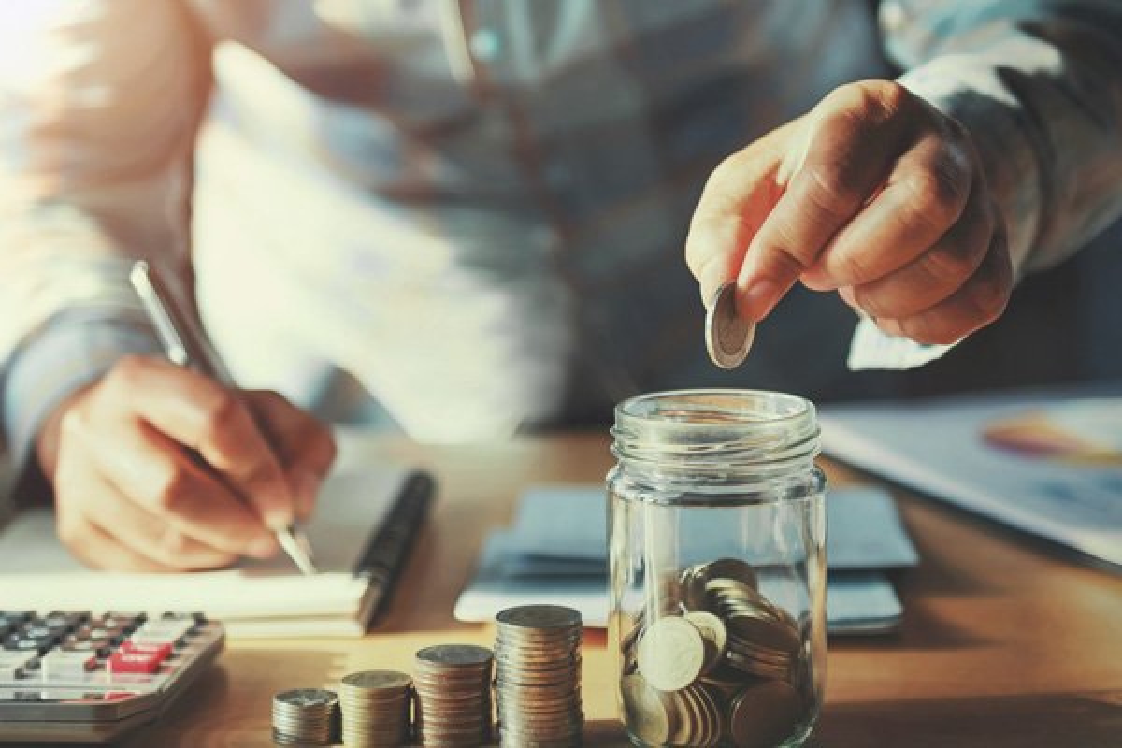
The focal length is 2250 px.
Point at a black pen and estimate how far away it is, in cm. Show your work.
Location: (204, 361)
Edges: (141, 260), (313, 571)
Size in pixels = √((313 − 141)² + (571 − 260)²) = 355 px
True size ≈ 11.5 cm
Depth = focal length × true size ÷ size in pixels = 2250 × 11.5 ÷ 355 = 72.9 cm
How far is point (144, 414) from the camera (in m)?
0.70
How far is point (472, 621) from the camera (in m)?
0.67
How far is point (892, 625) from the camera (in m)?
0.65
